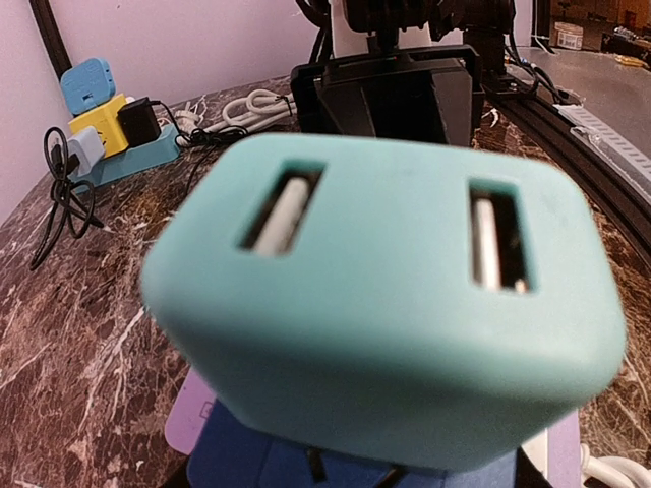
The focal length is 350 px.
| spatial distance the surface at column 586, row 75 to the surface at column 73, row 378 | 76.6 centimetres |
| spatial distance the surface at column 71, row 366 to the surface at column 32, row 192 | 43.6 centimetres |
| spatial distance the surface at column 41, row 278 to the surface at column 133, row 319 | 15.3 centimetres |
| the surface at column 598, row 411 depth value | 11.3 centimetres |
